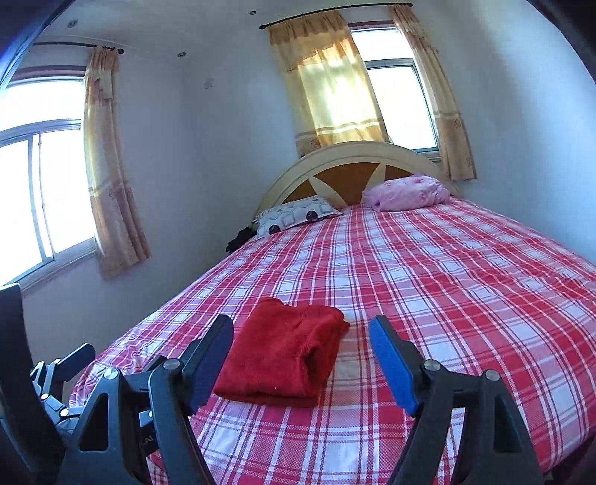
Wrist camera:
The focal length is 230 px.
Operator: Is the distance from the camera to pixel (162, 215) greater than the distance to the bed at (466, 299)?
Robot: Yes.
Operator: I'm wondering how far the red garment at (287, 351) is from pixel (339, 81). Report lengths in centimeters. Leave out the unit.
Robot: 207.1
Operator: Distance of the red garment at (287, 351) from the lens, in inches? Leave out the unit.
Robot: 13.2
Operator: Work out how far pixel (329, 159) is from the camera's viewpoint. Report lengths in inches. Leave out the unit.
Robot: 69.5
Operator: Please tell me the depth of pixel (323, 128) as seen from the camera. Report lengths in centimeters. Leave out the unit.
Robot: 170.9
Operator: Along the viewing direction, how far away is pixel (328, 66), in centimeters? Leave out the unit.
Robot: 148.0
